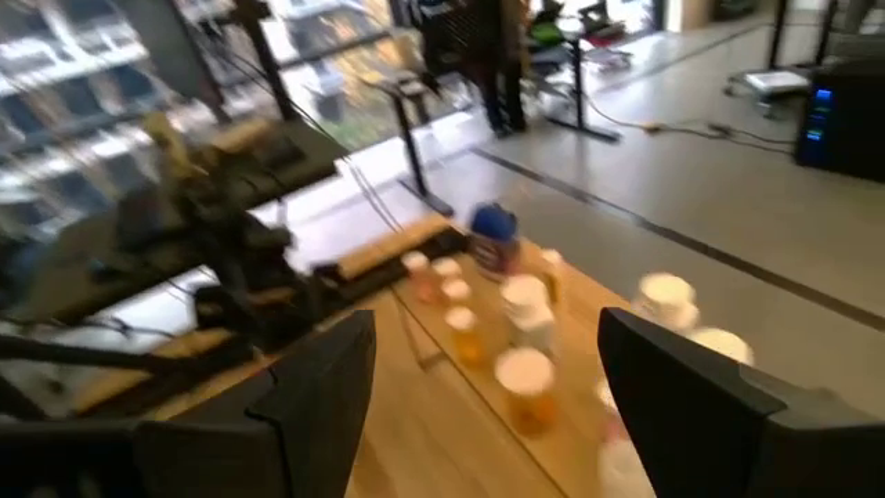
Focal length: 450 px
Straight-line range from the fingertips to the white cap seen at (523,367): 27.8 centimetres.
